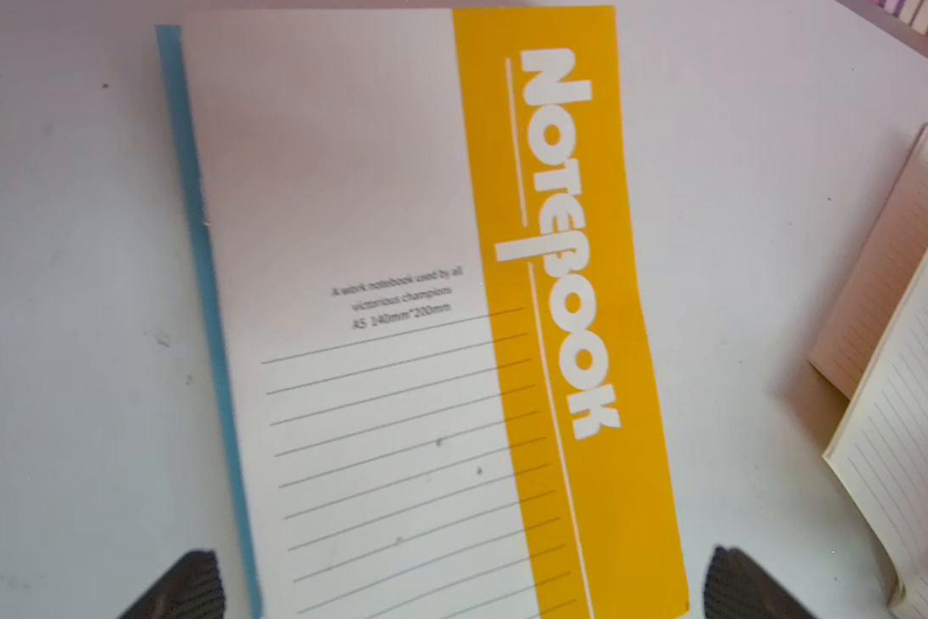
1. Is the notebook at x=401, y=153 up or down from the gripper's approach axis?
up
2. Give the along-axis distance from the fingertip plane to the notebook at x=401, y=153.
0.123 metres
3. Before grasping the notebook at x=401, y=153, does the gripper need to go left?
yes
